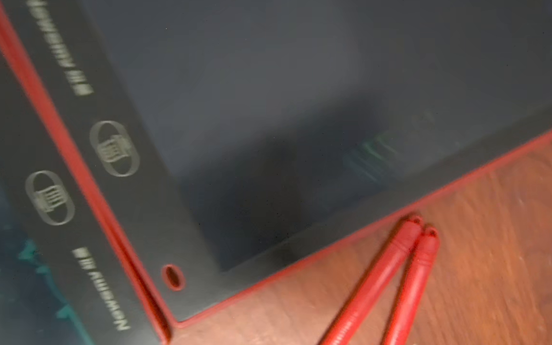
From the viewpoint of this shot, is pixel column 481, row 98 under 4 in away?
No.
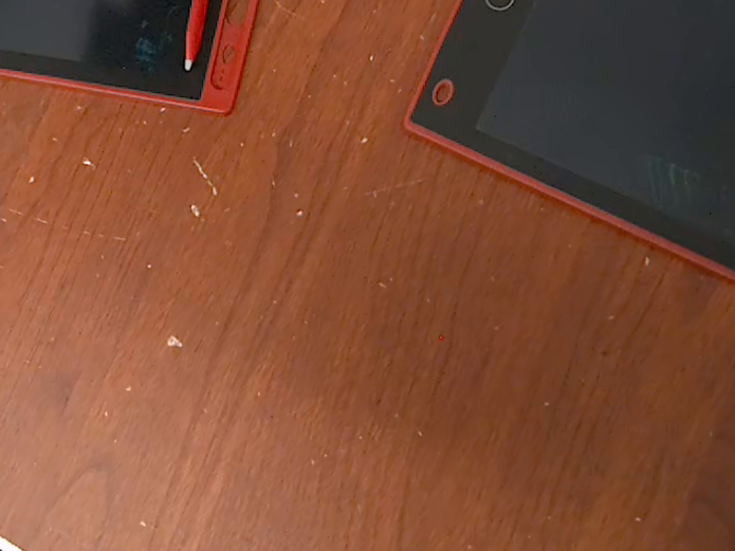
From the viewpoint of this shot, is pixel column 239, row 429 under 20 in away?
Yes.
